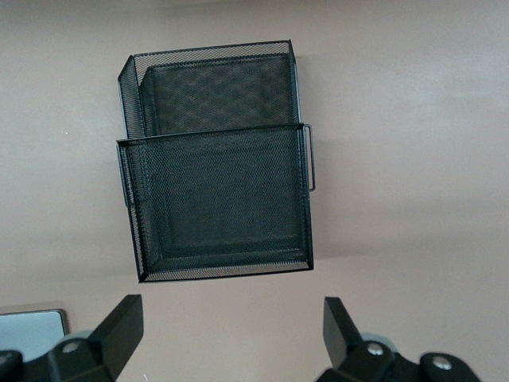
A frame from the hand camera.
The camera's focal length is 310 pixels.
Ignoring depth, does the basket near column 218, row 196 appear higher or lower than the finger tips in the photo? Higher.
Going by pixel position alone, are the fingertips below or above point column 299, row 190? Below.
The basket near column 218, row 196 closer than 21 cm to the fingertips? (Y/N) N.
